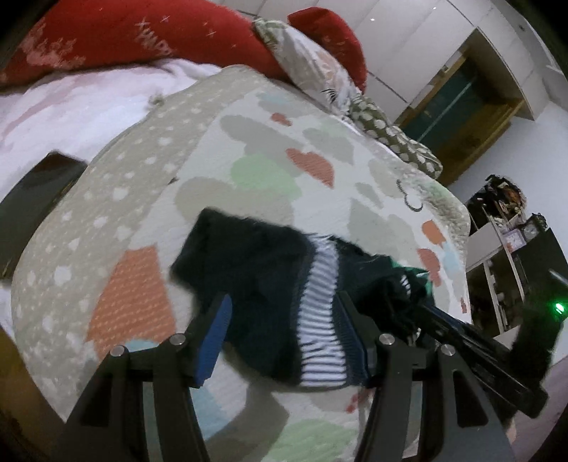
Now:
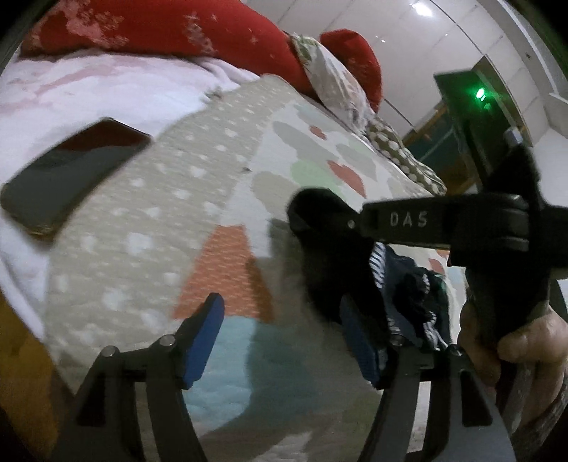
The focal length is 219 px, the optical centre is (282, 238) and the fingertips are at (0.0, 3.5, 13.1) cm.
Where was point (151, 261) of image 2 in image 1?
[70, 291]
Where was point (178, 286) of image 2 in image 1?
[89, 313]
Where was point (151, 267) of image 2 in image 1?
[70, 296]
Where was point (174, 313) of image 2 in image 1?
[87, 336]
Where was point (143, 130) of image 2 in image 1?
[81, 158]
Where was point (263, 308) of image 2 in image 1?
[165, 331]
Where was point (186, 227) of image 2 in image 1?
[98, 256]
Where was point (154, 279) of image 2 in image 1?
[73, 306]
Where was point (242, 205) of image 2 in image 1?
[158, 222]
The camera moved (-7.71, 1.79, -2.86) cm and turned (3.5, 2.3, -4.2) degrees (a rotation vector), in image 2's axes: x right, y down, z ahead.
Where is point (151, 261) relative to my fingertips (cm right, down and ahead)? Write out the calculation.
Match in image 1: (70, 291)
Lens distortion: too large to triangulate
Estimated depth ~ 11.7 cm
Right of the camera ~ -8.1 cm
Down from the camera ~ 1.4 cm
Offset = (right, down, depth) - fingertips = (-8.1, 1.4, 11.7) - (0.0, 3.5, 13.1) = (-8.1, -2.1, -1.4) cm
If I closed now, would that point be between the fingertips? no
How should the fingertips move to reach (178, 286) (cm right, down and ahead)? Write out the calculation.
Match in image 1: (89, 313)
Lens distortion: too large to triangulate
Estimated depth ~ 12.0 cm
Right of the camera ~ -6.3 cm
Down from the camera ~ 2.9 cm
Offset = (right, down, depth) - fingertips = (-6.3, 2.9, 12.0) - (0.0, 3.5, 13.1) = (-6.3, -0.6, -1.1) cm
If I closed now, would that point be between the fingertips? no
